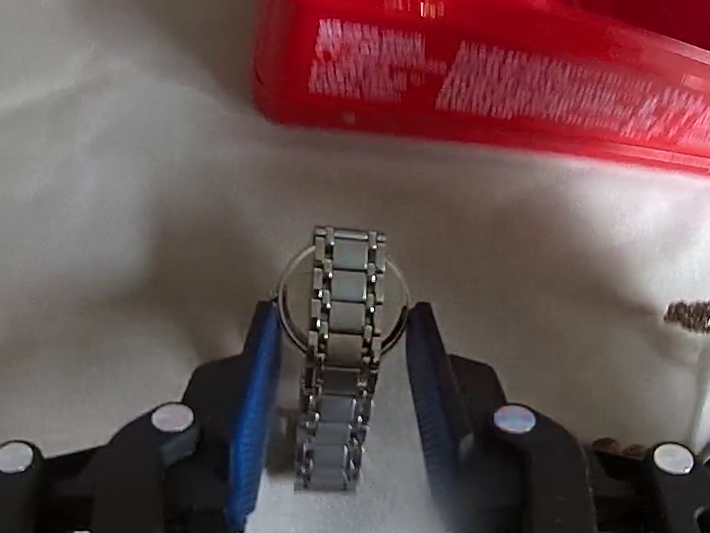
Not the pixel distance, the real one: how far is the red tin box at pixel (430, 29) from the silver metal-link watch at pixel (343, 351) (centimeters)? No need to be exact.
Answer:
~10 centimeters.
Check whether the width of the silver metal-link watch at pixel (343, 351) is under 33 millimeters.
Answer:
Yep.
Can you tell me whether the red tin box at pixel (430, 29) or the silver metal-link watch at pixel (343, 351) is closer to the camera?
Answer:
The silver metal-link watch.
